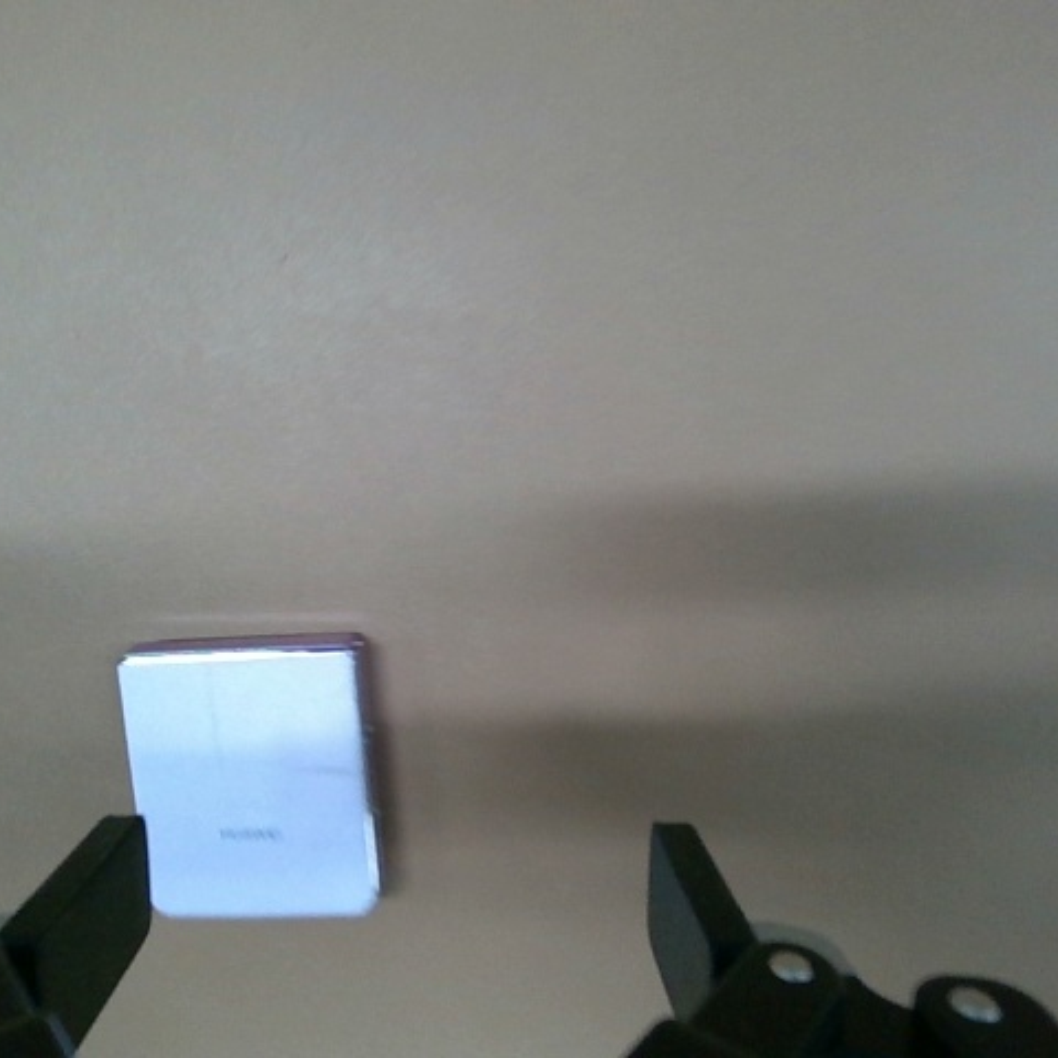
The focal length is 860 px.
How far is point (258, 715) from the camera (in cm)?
25.6
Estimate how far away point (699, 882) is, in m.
0.125
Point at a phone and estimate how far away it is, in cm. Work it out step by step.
Pixel: (245, 728)
Edges: (241, 640), (259, 915)
Apparent size = √((259 - 241)² + (915 - 640)²) = 276 px
Actual size ≈ 8.7 cm
Depth = focal length × actual size / apparent size = 860 × 8.7 / 276 = 27.1 cm
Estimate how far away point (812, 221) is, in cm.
22.8
